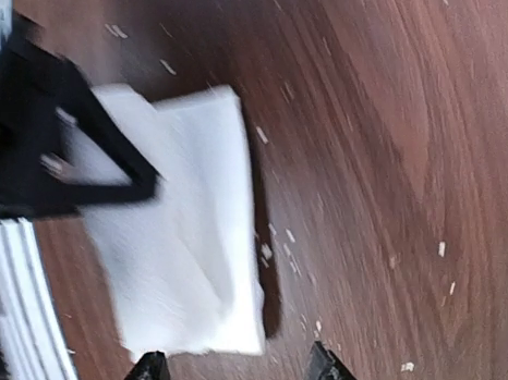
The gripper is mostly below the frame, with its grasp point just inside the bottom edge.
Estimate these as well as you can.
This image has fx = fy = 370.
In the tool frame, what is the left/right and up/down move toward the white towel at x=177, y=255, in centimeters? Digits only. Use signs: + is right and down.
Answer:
[-2.9, 2.1]
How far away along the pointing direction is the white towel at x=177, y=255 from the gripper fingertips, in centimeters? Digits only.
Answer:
8.3
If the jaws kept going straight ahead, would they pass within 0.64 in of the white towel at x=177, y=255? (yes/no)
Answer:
no
